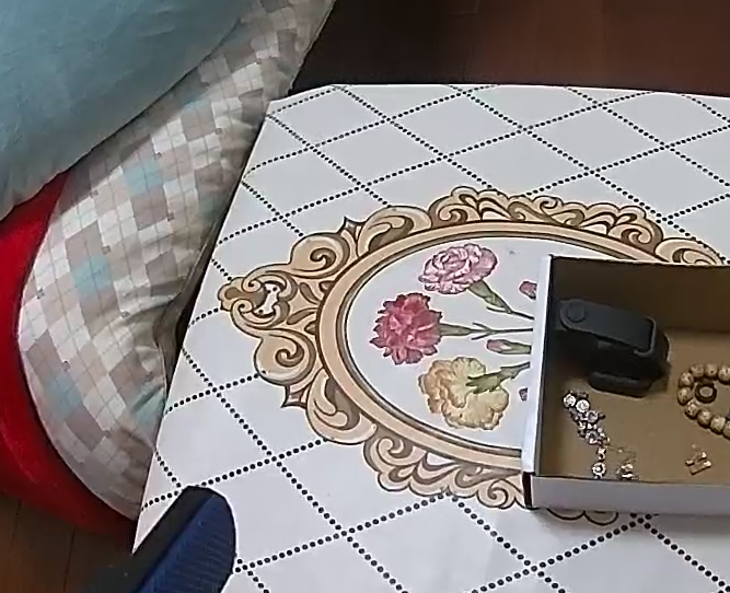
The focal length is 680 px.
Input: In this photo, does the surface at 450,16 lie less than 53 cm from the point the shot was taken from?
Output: No.
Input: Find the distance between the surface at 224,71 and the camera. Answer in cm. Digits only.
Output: 57.7
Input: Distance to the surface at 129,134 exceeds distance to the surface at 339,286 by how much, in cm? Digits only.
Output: 8.1
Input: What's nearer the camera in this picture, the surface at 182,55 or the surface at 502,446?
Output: surface at 502,446
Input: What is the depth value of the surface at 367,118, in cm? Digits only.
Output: 52.0
